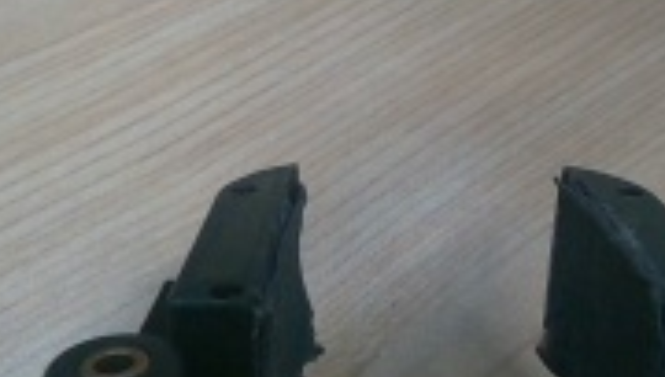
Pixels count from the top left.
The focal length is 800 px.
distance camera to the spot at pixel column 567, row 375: 10.9 centimetres.
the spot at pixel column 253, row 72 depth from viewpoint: 14.5 centimetres.
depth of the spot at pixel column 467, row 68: 14.2 centimetres.
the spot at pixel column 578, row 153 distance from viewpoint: 13.2 centimetres.
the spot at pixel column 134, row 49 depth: 14.9 centimetres.
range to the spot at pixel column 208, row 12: 15.2 centimetres.
